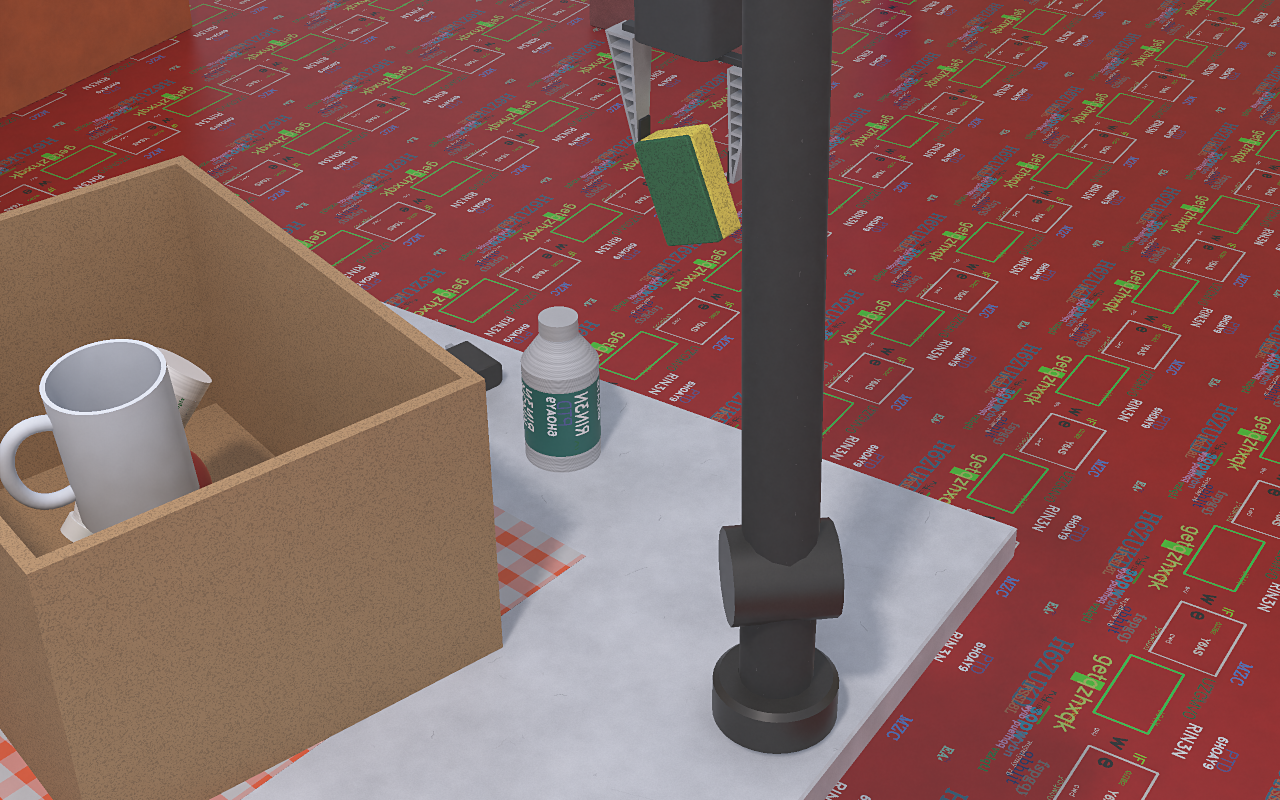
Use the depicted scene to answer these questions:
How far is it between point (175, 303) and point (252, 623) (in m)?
0.42

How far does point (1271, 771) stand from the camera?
6.699 feet

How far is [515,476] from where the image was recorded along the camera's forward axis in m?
1.46

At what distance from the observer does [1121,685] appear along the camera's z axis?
7.075 feet

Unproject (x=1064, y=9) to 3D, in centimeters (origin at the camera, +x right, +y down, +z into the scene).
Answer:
(85.4, -78.6, 379.9)

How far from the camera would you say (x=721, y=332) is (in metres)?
2.80

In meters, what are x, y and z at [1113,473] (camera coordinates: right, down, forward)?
(0.626, 0.097, 2.494)

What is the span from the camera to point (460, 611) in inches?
49.18

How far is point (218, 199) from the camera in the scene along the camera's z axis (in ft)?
4.52

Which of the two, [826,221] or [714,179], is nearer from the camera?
[826,221]

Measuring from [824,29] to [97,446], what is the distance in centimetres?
48.2

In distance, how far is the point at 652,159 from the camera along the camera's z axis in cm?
144.5

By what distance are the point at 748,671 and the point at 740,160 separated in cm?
40.6

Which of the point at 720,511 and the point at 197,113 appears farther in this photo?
the point at 197,113

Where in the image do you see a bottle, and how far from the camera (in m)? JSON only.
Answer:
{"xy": [561, 395], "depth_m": 1.420}

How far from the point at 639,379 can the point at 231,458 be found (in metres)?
1.26

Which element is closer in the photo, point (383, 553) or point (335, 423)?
point (383, 553)

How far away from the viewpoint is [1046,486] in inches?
97.33
